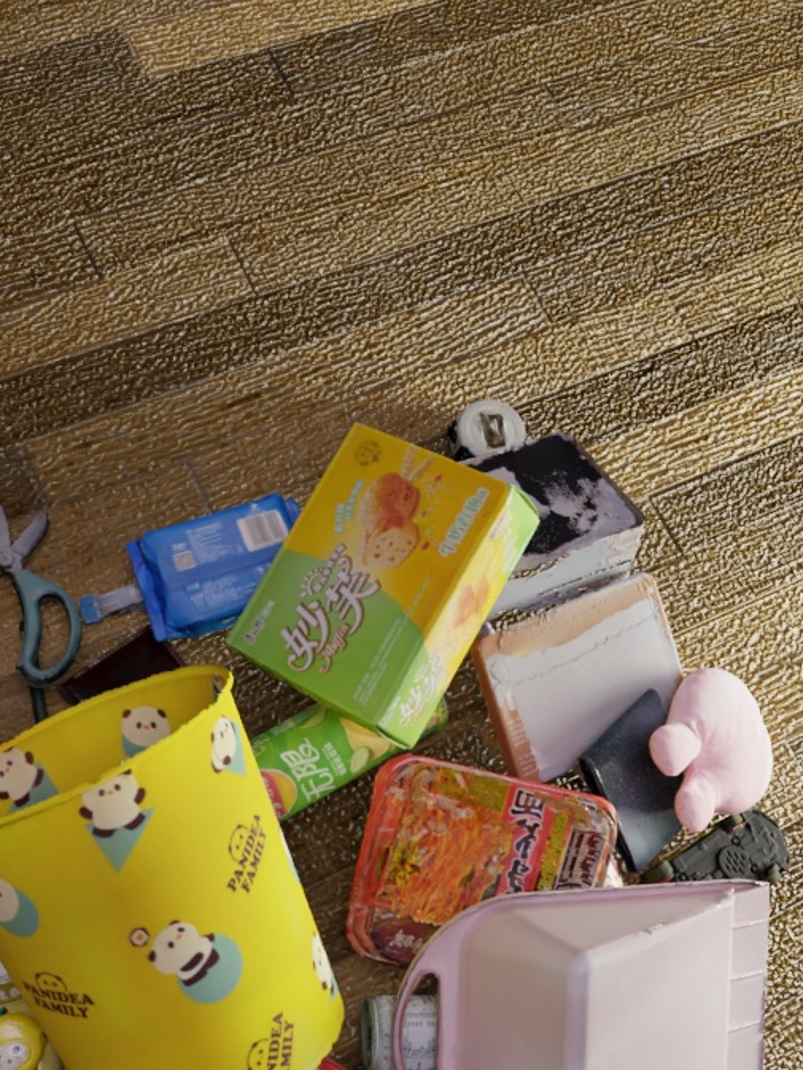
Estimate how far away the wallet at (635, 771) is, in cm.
118.9
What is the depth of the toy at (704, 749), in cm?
118.3
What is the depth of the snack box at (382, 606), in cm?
111.7
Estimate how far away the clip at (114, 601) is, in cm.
119.2
